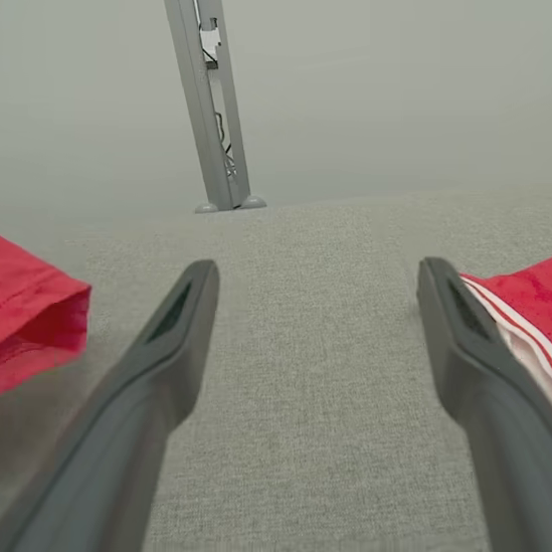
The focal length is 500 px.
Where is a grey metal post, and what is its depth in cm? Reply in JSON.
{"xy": [191, 30], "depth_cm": 67.6}
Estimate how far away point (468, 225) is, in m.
0.413
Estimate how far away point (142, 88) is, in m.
0.699
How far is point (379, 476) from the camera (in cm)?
21.9
